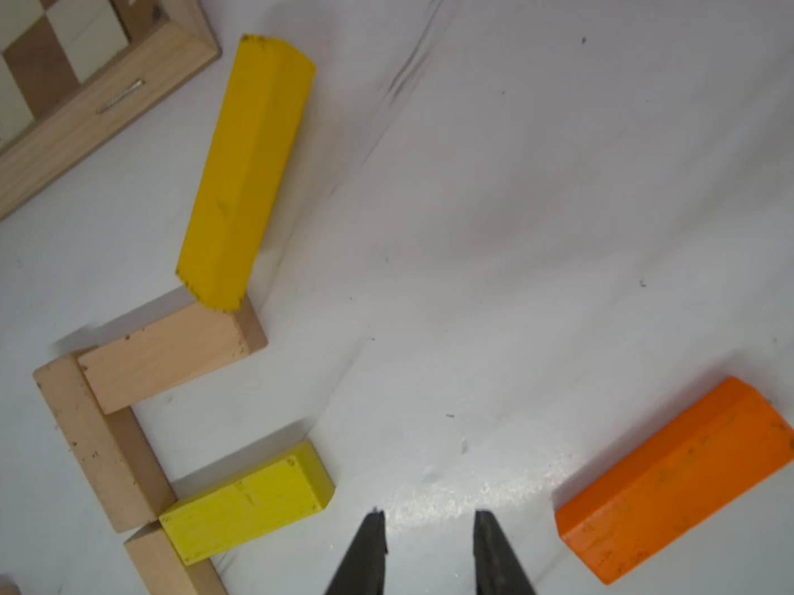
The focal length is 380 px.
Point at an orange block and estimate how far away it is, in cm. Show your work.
Position in the image: (728, 440)
Edges: (578, 556), (773, 409)
Apparent size = sqrt((773 - 578)^2 + (556 - 409)^2) = 244 px
Actual size: about 8.8 cm
Distance from the camera = focal length * actual size / apparent size = 380 * 8.8 / 244 = 13.7 cm
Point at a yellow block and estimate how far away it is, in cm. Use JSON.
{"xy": [272, 76], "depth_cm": 12.7}
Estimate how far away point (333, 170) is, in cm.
15.8
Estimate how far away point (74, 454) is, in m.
0.211
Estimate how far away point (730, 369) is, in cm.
14.5
